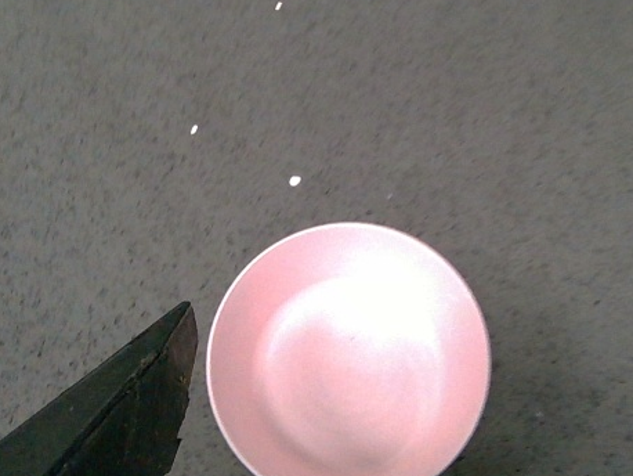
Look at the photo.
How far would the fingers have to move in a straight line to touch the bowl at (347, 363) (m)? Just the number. 0.183
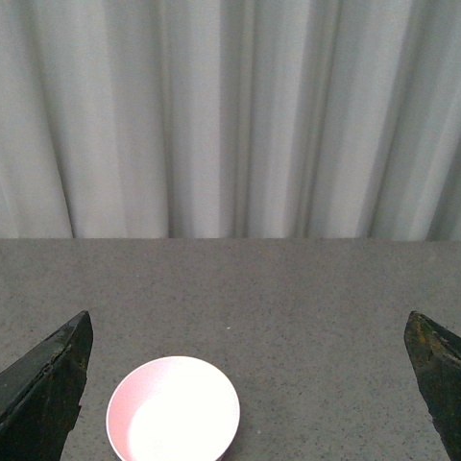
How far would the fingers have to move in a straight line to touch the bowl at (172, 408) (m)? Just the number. 0.341
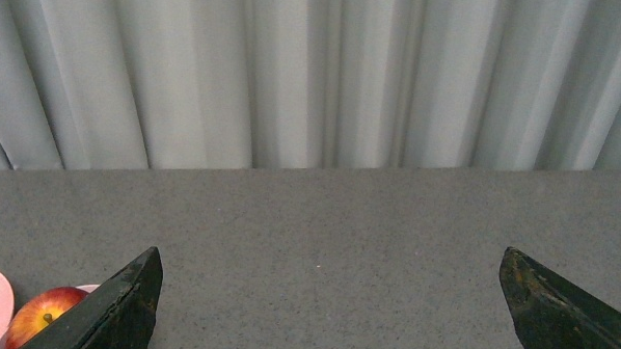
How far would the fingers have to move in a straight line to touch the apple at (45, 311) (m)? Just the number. 0.332
